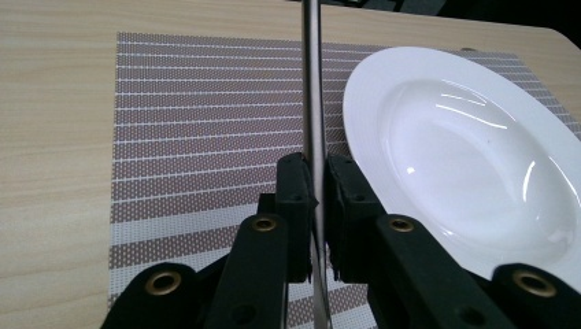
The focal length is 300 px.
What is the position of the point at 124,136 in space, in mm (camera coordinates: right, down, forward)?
(-99, -17, 175)

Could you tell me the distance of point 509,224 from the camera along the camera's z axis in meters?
0.21

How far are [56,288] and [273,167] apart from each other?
12.2 centimetres

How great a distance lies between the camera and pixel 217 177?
0.18 metres

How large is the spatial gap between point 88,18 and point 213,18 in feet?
0.30

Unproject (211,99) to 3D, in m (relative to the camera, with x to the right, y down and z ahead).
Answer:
(-0.055, -0.046, 0.208)

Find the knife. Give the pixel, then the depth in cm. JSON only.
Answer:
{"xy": [313, 103], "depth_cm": 10.0}

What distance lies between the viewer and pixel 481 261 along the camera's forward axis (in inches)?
6.45

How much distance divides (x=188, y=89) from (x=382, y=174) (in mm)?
142

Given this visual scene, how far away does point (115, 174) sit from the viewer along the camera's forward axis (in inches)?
6.37

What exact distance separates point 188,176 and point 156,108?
5.4cm

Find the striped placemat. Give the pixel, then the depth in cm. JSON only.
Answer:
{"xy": [192, 111], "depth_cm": 19.8}

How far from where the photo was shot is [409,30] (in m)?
0.34

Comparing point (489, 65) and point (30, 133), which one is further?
point (489, 65)

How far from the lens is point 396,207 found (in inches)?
6.30

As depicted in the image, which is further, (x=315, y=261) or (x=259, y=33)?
(x=259, y=33)

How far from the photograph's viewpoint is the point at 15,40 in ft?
0.63

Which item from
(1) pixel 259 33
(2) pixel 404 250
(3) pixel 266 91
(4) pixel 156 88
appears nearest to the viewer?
(2) pixel 404 250

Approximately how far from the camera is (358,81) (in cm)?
20.5
